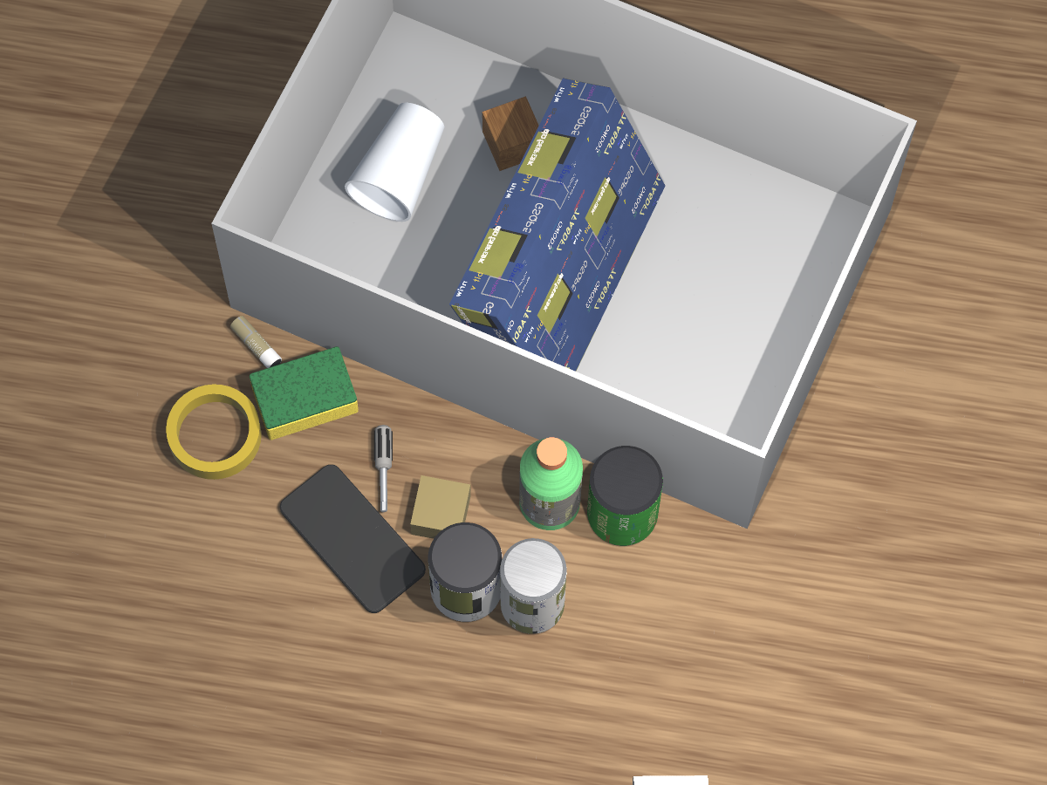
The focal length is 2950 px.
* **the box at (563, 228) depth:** 301 centimeters.
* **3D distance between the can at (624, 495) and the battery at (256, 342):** 44 centimeters.
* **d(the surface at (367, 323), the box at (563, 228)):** 22 centimeters.
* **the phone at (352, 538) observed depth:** 305 centimeters.
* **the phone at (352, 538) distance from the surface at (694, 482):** 36 centimeters.
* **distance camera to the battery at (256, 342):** 312 centimeters.
